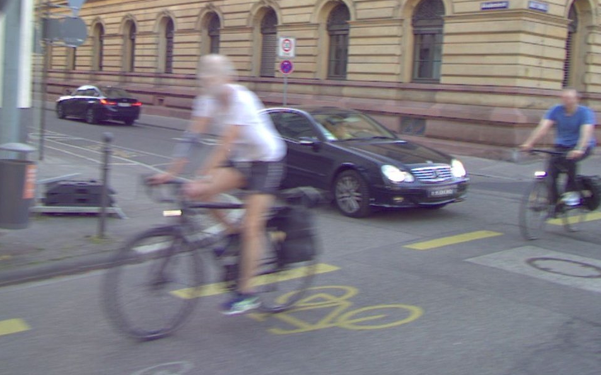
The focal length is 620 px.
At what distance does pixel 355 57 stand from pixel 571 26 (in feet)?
19.6

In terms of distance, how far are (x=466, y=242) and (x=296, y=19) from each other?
1543cm

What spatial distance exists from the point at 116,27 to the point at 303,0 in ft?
41.9

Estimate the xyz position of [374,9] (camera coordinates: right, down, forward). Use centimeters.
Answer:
(220, -520, 1916)

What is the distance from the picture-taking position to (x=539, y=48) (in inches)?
681

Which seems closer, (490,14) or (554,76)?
(490,14)

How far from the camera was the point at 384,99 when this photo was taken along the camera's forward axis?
19.1m

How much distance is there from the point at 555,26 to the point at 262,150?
15625 millimetres

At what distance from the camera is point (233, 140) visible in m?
4.43

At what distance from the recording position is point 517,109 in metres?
16.8

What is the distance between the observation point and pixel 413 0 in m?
18.8

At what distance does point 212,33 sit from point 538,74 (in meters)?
12.9

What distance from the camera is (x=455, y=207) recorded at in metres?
9.57

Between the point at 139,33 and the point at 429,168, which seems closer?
the point at 429,168

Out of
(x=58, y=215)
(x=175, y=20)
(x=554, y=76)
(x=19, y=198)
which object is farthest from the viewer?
(x=175, y=20)

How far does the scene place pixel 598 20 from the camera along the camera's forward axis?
63.0 feet

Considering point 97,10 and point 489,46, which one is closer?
point 489,46

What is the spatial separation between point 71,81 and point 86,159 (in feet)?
76.3

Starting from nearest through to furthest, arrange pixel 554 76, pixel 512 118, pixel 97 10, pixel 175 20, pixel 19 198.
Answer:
pixel 19 198, pixel 512 118, pixel 554 76, pixel 175 20, pixel 97 10

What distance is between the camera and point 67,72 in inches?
1357

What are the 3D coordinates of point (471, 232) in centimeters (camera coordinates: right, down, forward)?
(192, 48, 779)

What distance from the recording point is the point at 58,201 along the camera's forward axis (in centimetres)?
696

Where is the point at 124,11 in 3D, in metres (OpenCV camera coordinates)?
(-8.55, -8.24, 28.89)
